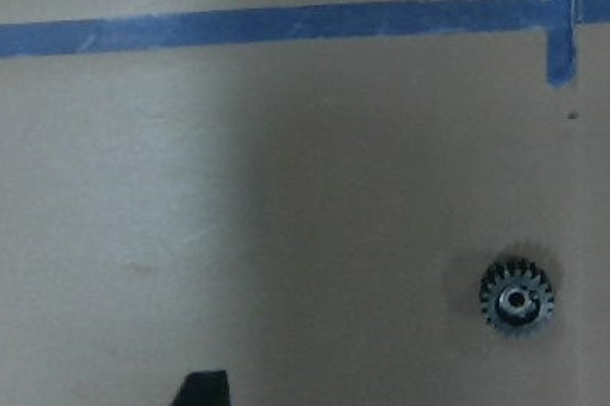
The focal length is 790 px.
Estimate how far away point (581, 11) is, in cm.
22.8
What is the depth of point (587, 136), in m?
0.233
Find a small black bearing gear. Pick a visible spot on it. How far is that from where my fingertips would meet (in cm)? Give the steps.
Where the fingertips would meet: at (464, 384), depth ≈ 16.0 cm
Small black bearing gear: at (513, 293), depth ≈ 23.6 cm
Forward = object depth − fingertip depth = 23.6 − 16.0 = 7.6 cm
Right of the fingertips ≈ 2.1 cm
Down from the fingertips ≈ 0.0 cm
Total distance = √(forward² + right² + down²) = √(7.6² + 2.1² + 0.0²) = 7.9 cm
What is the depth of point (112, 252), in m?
0.244
